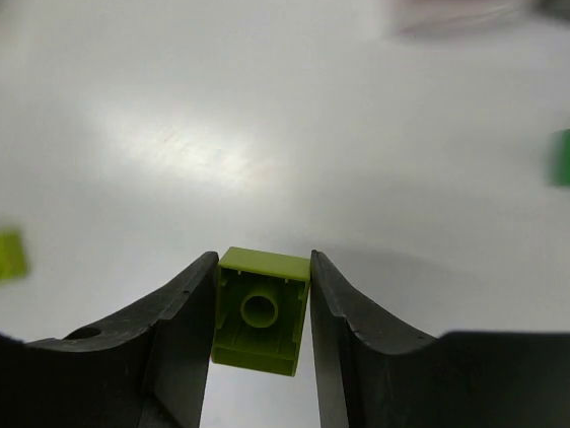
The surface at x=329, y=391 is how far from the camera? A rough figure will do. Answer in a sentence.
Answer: The camera is separated from the surface at x=329, y=391 by 0.08 m.
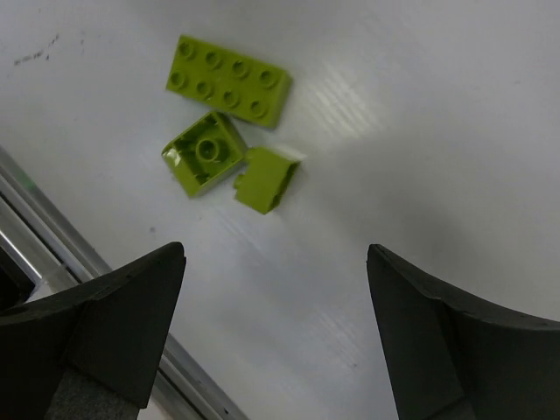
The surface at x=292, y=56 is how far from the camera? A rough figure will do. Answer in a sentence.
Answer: The camera is separated from the surface at x=292, y=56 by 0.19 m.
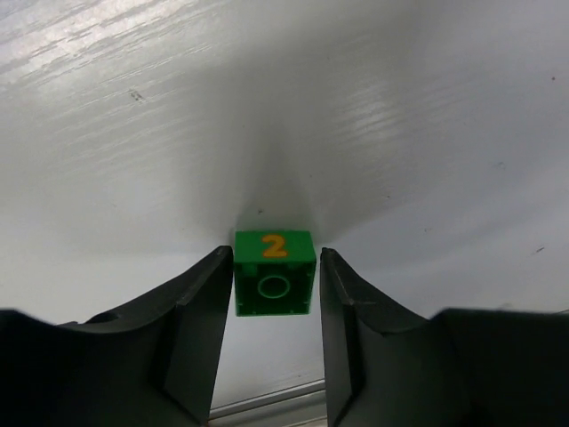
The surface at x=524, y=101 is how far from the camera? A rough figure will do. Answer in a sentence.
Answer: The camera is separated from the surface at x=524, y=101 by 0.13 m.
